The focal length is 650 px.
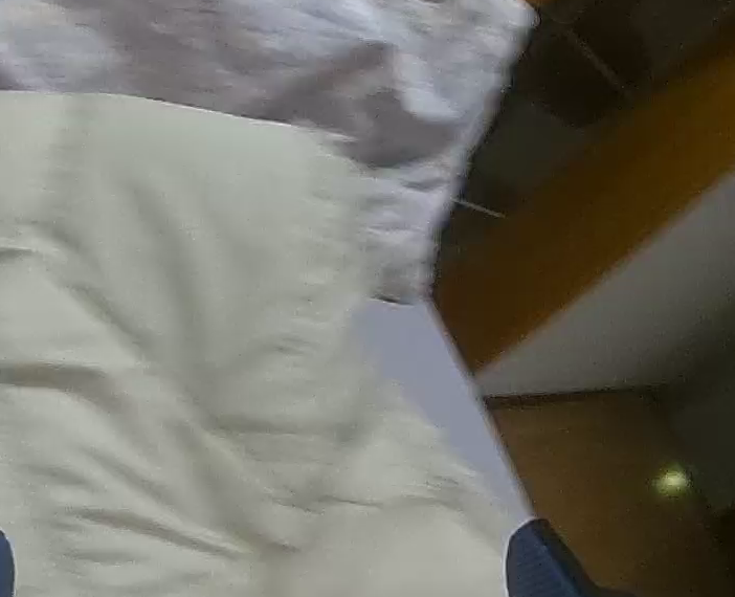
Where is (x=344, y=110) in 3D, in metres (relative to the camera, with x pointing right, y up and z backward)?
(-0.015, 0.152, -0.507)

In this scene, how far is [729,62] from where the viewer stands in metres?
1.41

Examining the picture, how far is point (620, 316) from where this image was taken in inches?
75.59

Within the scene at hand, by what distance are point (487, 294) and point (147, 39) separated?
147.8 centimetres

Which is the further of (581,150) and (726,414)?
(726,414)

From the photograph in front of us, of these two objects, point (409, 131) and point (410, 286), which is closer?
point (409, 131)

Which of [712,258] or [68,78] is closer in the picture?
[68,78]

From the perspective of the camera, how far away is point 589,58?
1345mm

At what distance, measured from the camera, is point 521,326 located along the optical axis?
1707 millimetres

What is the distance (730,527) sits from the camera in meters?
3.05

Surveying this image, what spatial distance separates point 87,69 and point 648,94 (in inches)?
60.23

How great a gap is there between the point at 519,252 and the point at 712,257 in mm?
705

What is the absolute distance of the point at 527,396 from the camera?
2190mm

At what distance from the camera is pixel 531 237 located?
5.597 feet

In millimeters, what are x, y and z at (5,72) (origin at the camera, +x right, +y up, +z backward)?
(-215, 146, -336)

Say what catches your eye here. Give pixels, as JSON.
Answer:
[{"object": "cream puffer jacket", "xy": [80, 355]}]

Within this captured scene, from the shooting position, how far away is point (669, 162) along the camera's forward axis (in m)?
1.49

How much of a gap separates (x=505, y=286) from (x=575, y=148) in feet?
1.39
